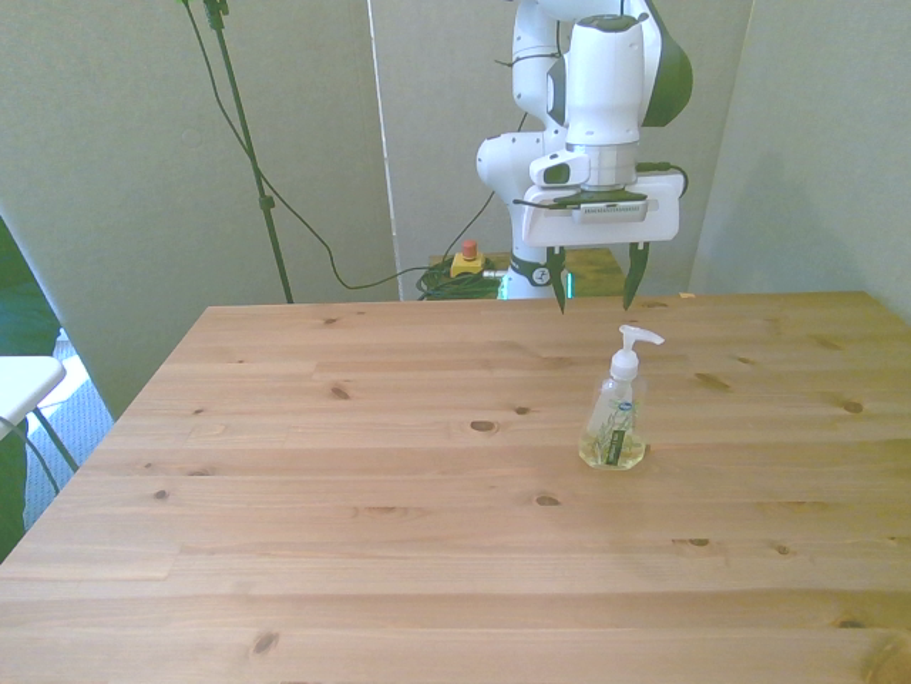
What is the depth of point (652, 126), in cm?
73.6
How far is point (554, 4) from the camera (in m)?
0.81
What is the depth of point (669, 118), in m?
0.72
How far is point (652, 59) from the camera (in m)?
0.69
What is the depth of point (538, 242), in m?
0.72
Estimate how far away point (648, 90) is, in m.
0.69
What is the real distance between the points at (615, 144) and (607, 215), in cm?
9.2
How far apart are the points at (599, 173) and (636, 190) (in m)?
0.06
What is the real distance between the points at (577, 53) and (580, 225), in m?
0.19
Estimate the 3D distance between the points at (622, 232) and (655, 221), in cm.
4.1
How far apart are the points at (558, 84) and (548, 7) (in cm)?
22.8
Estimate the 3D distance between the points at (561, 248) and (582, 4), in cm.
36.4
